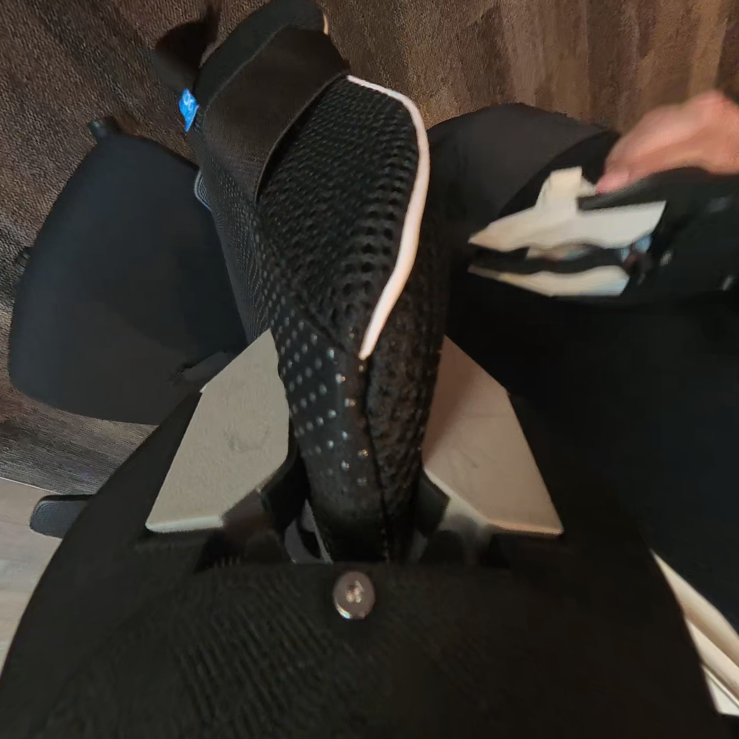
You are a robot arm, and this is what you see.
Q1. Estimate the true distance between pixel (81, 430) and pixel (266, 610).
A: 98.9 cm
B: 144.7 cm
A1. B: 144.7 cm

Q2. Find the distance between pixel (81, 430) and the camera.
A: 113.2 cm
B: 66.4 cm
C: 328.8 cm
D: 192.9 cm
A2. A: 113.2 cm

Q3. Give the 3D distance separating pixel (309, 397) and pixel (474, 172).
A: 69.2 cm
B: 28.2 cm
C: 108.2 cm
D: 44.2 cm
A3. D: 44.2 cm

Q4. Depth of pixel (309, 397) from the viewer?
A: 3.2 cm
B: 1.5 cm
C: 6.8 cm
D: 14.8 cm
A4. C: 6.8 cm

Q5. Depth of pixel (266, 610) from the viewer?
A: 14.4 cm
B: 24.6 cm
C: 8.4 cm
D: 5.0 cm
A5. D: 5.0 cm

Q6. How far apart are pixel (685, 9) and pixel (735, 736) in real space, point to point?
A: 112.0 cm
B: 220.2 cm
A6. B: 220.2 cm

